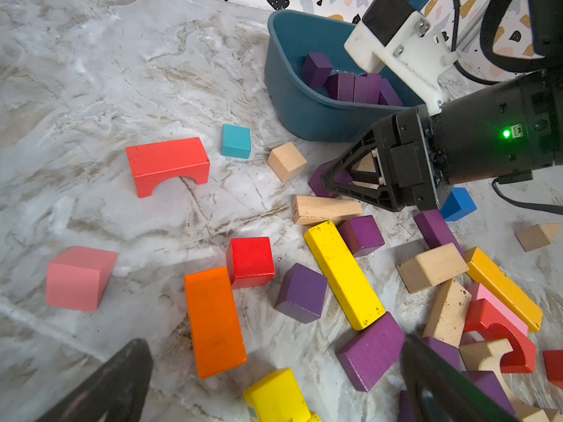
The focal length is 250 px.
vertical aim offset for the light blue cube at (x=236, y=136), gripper frame = up 32 mm
the purple brick at (x=301, y=297) camera range = 187 mm
the purple slab at (x=368, y=356) distance (gripper tips) = 132 mm
fingertips → the yellow bar at (x=363, y=308) = 136 mm
the light blue cube at (x=236, y=136) lateral position vs fingertips = left 40 mm
required lateral move for the purple brick at (x=301, y=297) = right
camera-to-light blue cube at (x=236, y=136) distance = 250 mm
